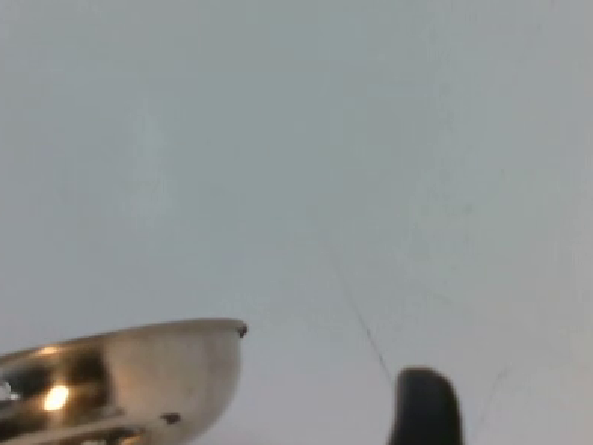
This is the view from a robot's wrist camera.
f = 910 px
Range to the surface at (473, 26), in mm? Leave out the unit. 467
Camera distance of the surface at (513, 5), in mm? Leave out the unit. 455
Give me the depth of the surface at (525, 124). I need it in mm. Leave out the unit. 464
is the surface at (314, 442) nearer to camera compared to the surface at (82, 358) No.
